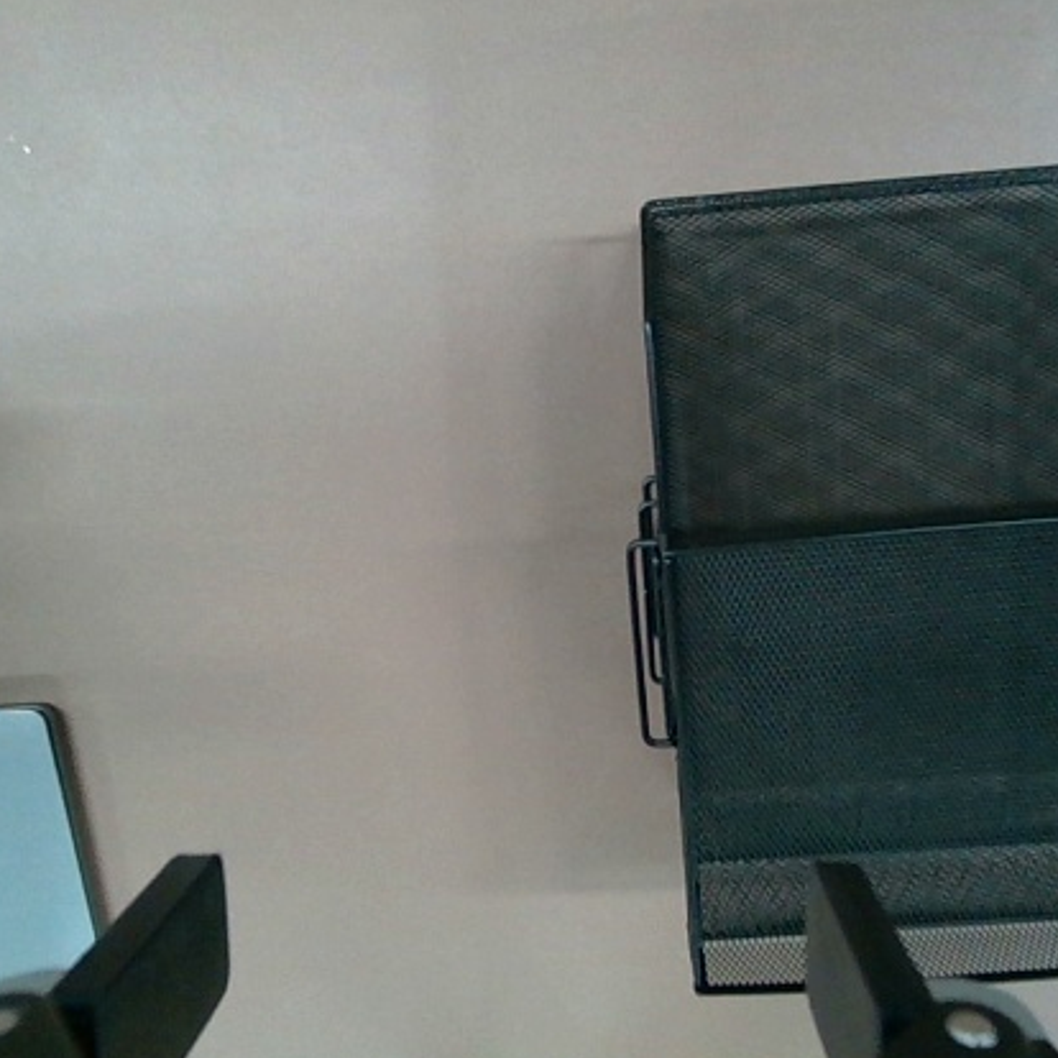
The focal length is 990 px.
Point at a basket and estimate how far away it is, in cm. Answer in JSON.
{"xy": [969, 560], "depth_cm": 52.6}
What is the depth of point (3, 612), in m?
0.564
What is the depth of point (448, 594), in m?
0.549
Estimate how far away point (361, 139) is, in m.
0.496
